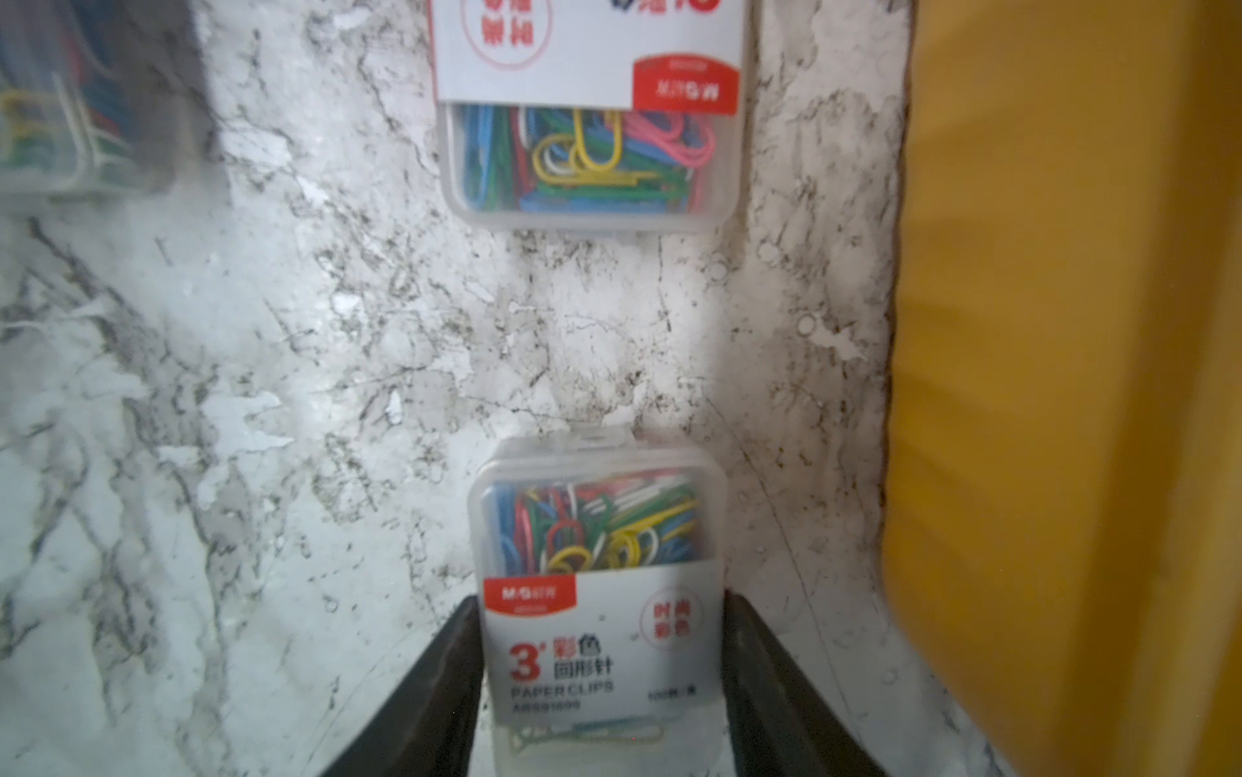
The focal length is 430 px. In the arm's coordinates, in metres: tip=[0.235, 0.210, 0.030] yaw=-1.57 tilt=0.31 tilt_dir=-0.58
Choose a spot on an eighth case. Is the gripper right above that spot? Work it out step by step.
Eighth case: at (602, 591)
Where the gripper would land: (608, 625)
Error right in the picture ~ -0.003 m
Error up in the picture ~ 0.012 m
Picture right, in the arm's axes = (cos(yaw), sin(yaw)) = (cos(-1.57), sin(-1.57)) = (0.001, -1.000)
Picture up, in the arm's axes = (-sin(yaw), cos(yaw)) = (1.000, 0.001)
Move = error right * picture right + error up * picture up = -0.003 * (0.001, -1.000) + 0.012 * (1.000, 0.001) = (0.012, 0.003) m
Target = tip + move = (0.235, 0.210) + (0.012, 0.003) = (0.247, 0.213) m
Length of the move = sqrt(0.012**2 + 0.003**2) = 0.012 m
Lined up (within 0.02 m)? 0.012 < 0.02, so yes
